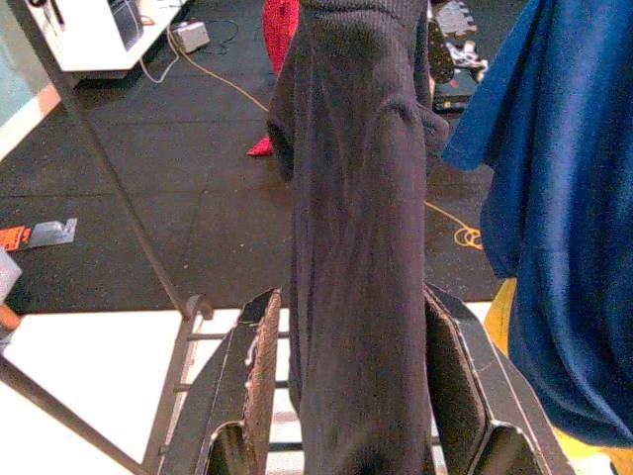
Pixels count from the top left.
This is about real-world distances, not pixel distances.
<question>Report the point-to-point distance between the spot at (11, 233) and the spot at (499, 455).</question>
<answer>1402 mm</answer>
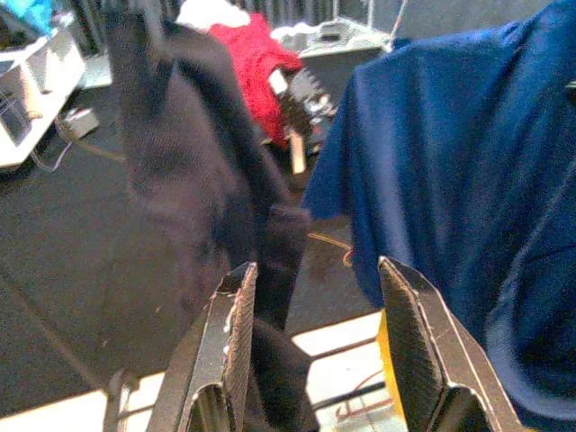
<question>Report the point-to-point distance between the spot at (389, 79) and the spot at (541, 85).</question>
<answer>135 mm</answer>
